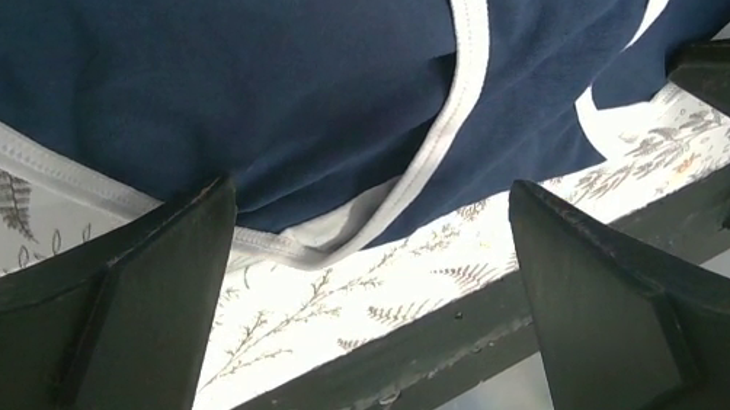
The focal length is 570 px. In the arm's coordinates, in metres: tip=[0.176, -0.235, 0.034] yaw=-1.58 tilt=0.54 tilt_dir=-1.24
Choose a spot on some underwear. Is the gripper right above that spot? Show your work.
Underwear: at (211, 29)
Spot straight below the gripper: (350, 164)
Offset right in the picture ≈ -0.028 m
Offset up in the picture ≈ 0.050 m
Picture right, in the arm's axes = (cos(yaw), sin(yaw)) = (cos(-1.58), sin(-1.58)) = (-0.009, -1.000)
Picture up, in the arm's axes = (-sin(yaw), cos(yaw)) = (1.000, -0.009)
Move = offset right · picture right + offset up · picture up = -0.028 · (-0.009, -1.000) + 0.050 · (1.000, -0.009) = (0.050, 0.028) m
Target = tip + move = (0.176, -0.235) + (0.050, 0.028) = (0.226, -0.207) m
Length of the move = √(0.050² + 0.028²) = 0.057 m
Lined up (within 0.02 m)? 0.057 ≥ 0.02, so no
